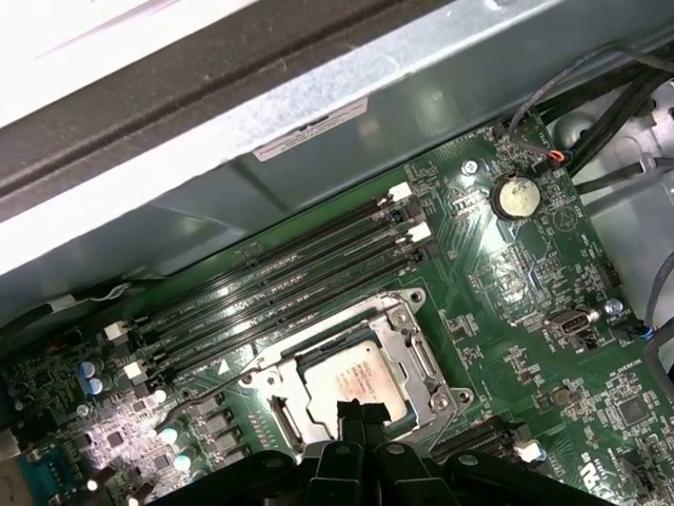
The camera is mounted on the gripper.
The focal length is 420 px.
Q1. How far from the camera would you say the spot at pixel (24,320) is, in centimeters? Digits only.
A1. 15.8

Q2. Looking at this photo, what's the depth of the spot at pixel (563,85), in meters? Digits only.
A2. 0.217

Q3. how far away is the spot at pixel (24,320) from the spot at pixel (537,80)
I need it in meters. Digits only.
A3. 0.228

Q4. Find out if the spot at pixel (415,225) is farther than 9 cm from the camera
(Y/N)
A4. Y.

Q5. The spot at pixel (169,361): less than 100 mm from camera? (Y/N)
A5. N.

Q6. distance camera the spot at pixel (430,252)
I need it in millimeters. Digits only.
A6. 207

